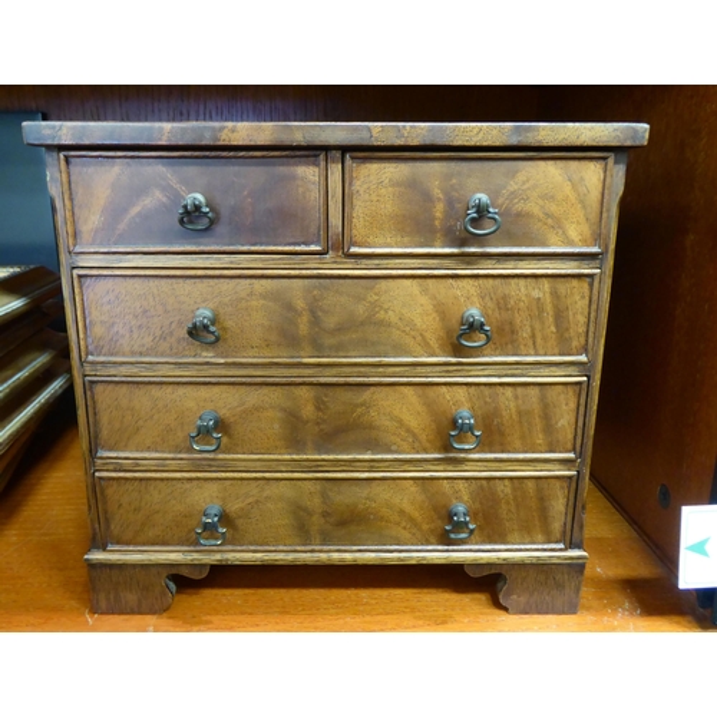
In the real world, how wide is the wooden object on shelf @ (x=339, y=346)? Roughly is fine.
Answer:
The wooden object on shelf @ (x=339, y=346): about 13 inches.
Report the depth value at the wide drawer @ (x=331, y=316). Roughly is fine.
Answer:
Roughly 20 inches from the viewpoint.
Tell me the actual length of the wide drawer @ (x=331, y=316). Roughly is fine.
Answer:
I'd put the wide drawer @ (x=331, y=316) at 12 inches.
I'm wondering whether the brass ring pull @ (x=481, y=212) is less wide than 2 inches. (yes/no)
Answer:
Yes.
